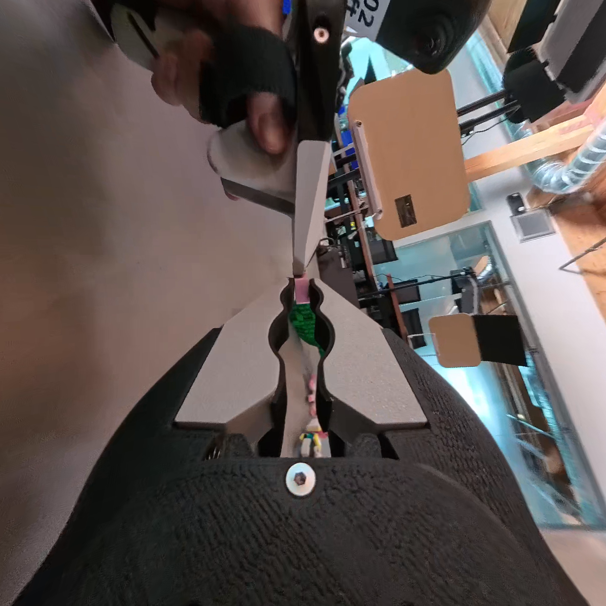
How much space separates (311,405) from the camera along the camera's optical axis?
0.37m

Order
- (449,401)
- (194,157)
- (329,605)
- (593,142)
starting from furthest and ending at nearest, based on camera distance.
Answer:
(593,142) → (194,157) → (449,401) → (329,605)

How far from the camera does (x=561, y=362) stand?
119.47 inches

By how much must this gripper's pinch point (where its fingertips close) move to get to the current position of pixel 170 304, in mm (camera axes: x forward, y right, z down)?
(23, -92, 14)

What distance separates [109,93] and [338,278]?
0.59 meters

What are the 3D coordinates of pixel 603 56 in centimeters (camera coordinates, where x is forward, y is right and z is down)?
(52.1, 61.5, -50.6)

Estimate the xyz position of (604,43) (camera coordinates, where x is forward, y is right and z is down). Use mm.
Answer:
(512, 608, -523)

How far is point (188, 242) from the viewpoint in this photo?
0.21 metres

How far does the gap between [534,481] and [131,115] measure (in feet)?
15.21

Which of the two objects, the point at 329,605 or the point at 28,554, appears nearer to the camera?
the point at 329,605

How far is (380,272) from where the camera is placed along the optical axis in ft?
13.51

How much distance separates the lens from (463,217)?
3.77 m

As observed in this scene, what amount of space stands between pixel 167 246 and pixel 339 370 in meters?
0.17

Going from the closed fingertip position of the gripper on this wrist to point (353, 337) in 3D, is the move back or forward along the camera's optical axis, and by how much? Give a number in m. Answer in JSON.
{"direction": "back", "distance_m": 0.061}

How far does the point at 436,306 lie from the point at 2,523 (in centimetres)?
419.3

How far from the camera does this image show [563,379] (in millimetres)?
2996

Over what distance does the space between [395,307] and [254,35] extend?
5.754 ft

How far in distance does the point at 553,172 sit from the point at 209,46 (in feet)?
12.37

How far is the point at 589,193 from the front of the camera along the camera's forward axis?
3.20m

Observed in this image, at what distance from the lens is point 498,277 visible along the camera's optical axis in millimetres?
3700

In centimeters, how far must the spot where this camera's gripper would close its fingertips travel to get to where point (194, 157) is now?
18.7

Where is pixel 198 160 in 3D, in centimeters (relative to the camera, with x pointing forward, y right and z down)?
(24.8, -10.2, -13.9)

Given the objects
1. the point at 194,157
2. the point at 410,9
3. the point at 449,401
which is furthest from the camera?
the point at 194,157

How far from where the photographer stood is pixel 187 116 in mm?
248

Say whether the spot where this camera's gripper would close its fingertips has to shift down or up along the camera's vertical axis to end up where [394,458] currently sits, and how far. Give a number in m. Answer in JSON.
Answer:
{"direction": "down", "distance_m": 0.049}

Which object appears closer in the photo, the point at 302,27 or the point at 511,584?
the point at 511,584

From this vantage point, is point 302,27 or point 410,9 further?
point 410,9
